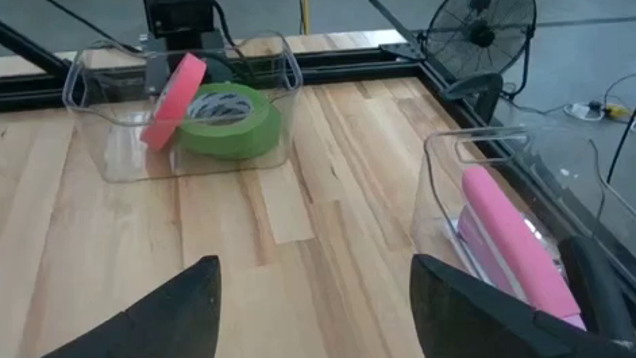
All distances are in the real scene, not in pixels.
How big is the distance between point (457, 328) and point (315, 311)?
1.046 feet

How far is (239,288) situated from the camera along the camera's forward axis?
0.40 m

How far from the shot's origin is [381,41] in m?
0.83

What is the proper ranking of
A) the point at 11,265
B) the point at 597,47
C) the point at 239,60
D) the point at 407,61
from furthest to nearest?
the point at 597,47 > the point at 407,61 > the point at 239,60 > the point at 11,265

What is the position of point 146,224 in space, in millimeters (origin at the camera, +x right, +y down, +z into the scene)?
(-182, 49, 448)

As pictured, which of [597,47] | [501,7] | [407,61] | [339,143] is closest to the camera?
[339,143]

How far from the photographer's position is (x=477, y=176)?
419 mm

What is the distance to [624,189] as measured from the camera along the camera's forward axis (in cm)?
199.4

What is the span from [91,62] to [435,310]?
665 millimetres

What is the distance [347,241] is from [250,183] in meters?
0.14

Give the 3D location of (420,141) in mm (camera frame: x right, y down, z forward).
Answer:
(135, -50, 602)

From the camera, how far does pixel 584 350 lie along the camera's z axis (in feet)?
0.21

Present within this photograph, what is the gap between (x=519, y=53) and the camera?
240.3 cm

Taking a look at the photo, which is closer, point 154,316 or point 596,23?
point 154,316

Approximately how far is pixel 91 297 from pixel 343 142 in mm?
355

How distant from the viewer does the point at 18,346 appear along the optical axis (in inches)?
13.15

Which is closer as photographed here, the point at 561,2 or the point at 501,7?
the point at 501,7

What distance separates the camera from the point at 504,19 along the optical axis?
230.2 centimetres

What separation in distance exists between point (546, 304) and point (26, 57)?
0.65 meters

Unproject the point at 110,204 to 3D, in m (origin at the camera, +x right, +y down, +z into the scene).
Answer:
(-0.231, 0.028, 0.466)

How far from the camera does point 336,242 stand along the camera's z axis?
452mm

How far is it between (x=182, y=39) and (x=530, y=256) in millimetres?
502

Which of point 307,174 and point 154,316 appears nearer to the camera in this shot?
point 154,316
